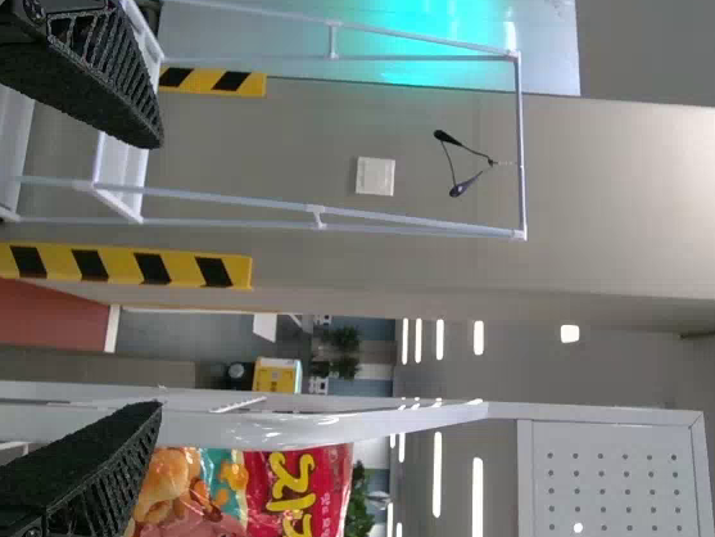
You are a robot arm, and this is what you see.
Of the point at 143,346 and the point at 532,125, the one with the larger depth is the point at 143,346.
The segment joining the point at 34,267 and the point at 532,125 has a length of 1.62 meters.
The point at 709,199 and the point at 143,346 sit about 2.74 meters from each other.
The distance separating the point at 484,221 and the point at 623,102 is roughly 0.67 meters.
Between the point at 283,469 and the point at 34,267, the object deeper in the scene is the point at 34,267.
